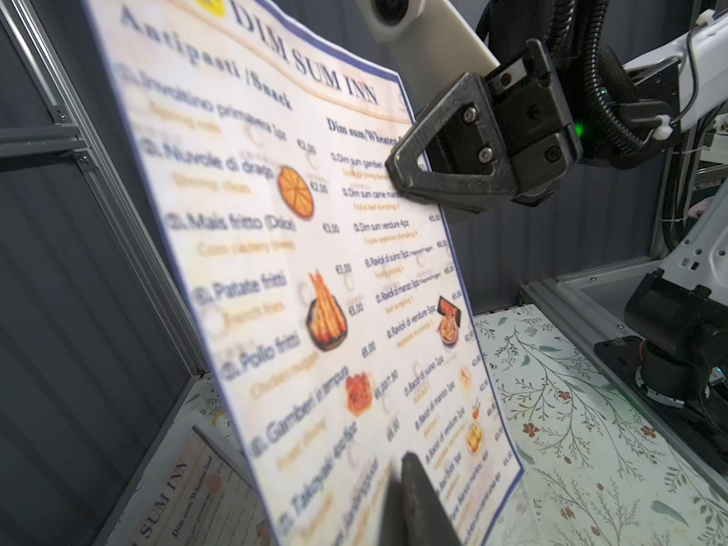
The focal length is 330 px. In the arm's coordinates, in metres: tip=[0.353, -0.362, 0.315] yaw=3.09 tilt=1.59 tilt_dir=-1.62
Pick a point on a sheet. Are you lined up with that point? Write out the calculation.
Sheet: pixel (320, 281)
Where the gripper would land if lowered straight down: (367, 468)
Gap right in the picture ≈ -0.002 m
Gap up in the picture ≈ 0.019 m
Picture right, in the arm's axes = (cos(yaw), sin(yaw)) = (cos(3.09), sin(3.09)) = (-0.999, 0.052)
Picture up, in the arm's axes = (-sin(yaw), cos(yaw)) = (-0.052, -0.999)
Move = gap right · picture right + gap up · picture up = -0.002 · (-0.999, 0.052) + 0.019 · (-0.052, -0.999) = (0.001, -0.019) m
Goal = tip + move = (0.353, -0.362) + (0.001, -0.019) = (0.354, -0.381) m
Distance to move = √(0.001² + (-0.019)²) = 0.019 m
Lined up (within 0.02 m)? 0.019 < 0.02, so yes
